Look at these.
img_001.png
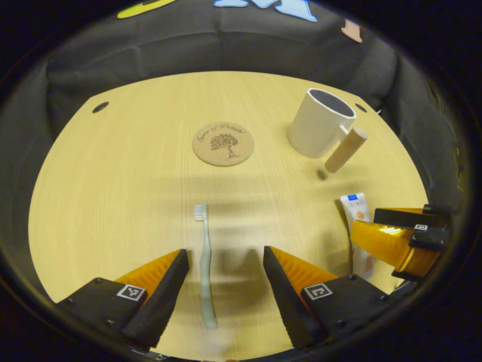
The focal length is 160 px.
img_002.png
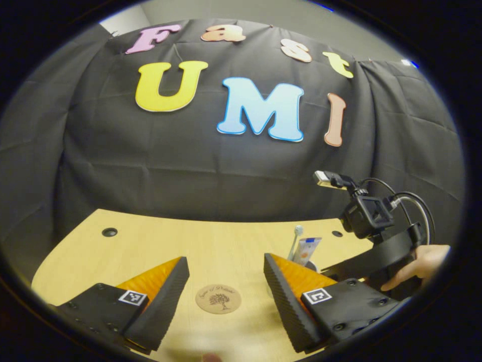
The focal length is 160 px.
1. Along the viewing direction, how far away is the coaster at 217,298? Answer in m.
Roughly 0.270 m
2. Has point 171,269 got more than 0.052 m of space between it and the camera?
Yes
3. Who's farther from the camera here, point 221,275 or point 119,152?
Point 119,152
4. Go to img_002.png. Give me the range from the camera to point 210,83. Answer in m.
Roughly 0.654 m
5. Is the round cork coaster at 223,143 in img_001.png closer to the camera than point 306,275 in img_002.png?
No
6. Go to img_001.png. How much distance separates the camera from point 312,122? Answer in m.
Roughly 0.210 m
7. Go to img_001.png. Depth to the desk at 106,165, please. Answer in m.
Roughly 0.222 m
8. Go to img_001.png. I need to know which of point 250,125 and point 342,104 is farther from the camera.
Point 250,125
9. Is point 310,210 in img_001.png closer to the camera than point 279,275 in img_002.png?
No
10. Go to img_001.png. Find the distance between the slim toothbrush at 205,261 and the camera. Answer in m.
Roughly 0.168 m
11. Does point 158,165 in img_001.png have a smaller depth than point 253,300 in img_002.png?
Yes
